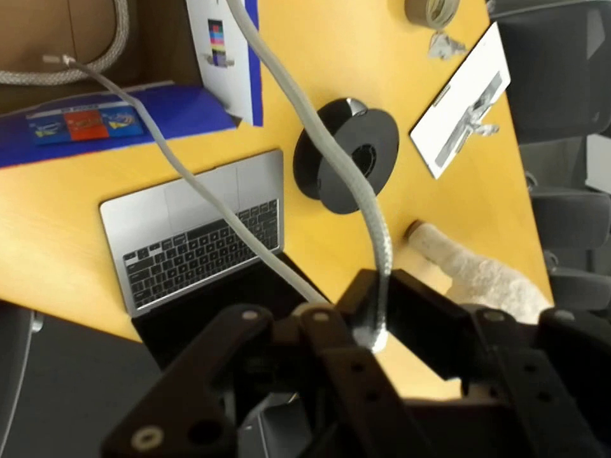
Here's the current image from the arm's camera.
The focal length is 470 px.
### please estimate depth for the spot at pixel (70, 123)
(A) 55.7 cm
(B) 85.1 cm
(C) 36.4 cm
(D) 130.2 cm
(C) 36.4 cm

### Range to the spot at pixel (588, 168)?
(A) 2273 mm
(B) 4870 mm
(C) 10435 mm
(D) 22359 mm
(B) 4870 mm

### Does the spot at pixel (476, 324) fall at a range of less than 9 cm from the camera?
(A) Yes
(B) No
(B) No

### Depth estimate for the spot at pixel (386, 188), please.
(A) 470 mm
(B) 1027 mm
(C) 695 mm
(B) 1027 mm

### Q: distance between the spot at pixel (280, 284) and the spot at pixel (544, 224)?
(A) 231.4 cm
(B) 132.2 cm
(B) 132.2 cm

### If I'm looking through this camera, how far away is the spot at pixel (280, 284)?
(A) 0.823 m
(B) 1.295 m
(A) 0.823 m

